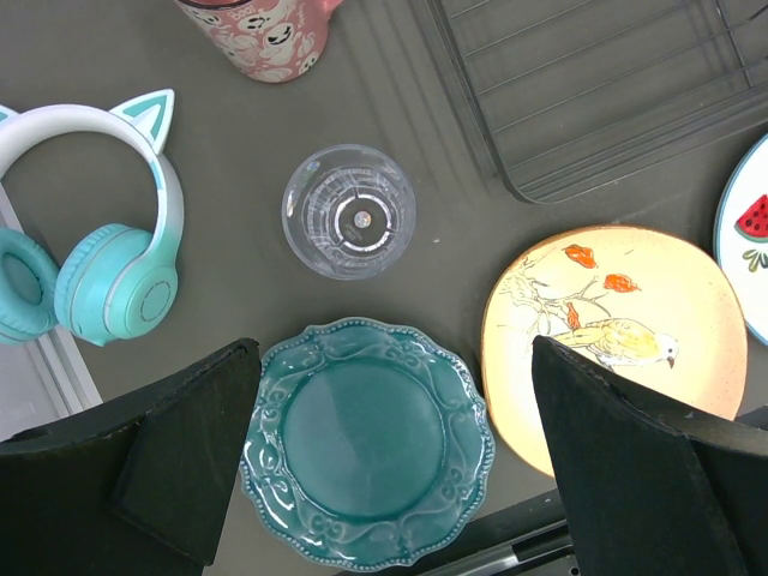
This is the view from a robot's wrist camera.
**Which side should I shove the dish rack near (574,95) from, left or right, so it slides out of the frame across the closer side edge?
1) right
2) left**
2) left

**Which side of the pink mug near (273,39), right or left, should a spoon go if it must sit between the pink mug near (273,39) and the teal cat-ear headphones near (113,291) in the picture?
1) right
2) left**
2) left

